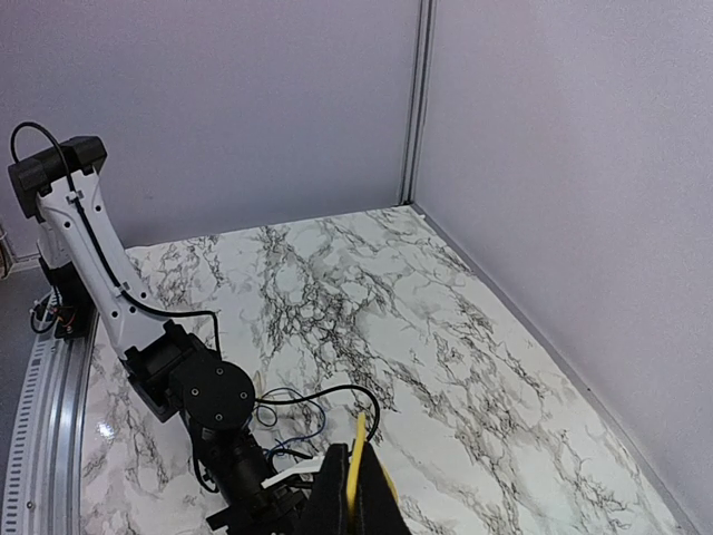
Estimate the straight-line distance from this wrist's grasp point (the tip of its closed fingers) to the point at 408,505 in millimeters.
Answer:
358

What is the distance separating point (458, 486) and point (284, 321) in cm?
35.7

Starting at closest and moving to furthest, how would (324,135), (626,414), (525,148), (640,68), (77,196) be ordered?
(77,196) → (640,68) → (626,414) → (525,148) → (324,135)

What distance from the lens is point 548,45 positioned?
0.466 m

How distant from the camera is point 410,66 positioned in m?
0.802

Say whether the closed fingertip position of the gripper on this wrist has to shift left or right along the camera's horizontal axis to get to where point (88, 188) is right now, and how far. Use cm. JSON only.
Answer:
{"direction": "left", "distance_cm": 23.7}

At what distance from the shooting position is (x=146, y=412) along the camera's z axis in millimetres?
441

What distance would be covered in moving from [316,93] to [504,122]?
398 mm

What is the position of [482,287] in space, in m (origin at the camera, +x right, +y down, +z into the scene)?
(0.255, 0.042, 0.692)

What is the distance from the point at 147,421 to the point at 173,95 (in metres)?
0.606

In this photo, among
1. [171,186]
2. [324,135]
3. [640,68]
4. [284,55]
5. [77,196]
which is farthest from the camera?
[324,135]

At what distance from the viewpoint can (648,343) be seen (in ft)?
1.309

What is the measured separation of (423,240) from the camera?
812 millimetres

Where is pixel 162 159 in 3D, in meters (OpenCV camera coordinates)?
(-0.396, -0.223, 0.738)

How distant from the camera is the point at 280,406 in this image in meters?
0.474

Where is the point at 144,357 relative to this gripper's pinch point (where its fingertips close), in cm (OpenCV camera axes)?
(-18.8, 3.4, 22.1)

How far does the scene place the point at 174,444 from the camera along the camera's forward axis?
0.410 meters

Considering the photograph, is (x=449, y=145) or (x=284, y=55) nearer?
(x=284, y=55)

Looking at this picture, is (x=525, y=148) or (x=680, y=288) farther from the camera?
(x=525, y=148)

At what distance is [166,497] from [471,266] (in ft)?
2.162

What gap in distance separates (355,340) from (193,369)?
0.331m

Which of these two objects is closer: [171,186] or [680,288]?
[680,288]

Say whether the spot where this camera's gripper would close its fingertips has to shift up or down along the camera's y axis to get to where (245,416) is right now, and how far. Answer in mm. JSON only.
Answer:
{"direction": "down", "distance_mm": 63}

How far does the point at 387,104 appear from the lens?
0.842 metres

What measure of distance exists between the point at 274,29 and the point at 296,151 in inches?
10.97

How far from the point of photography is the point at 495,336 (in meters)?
0.590

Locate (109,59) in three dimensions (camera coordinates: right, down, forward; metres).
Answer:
(-0.465, -0.401, 0.579)
